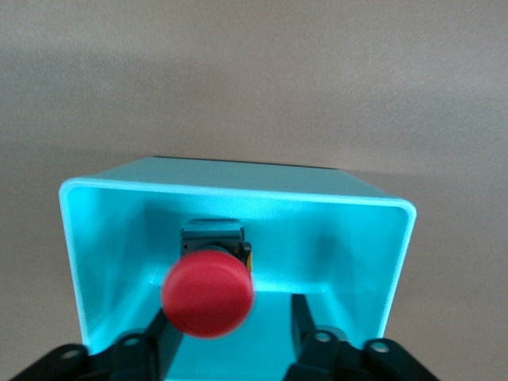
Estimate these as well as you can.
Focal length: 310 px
### distance camera the red button near column 207, row 297
0.141 meters

### I'm curious how wide the red button near column 207, row 297 is.
0.041 meters

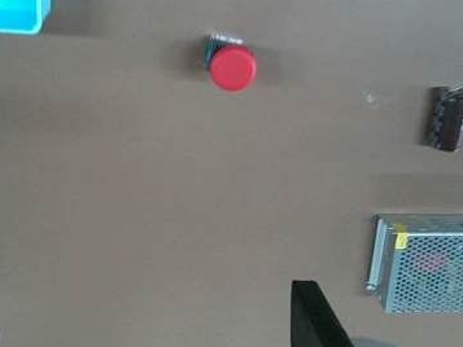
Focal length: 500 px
### distance camera the red button near column 232, row 67
0.419 meters

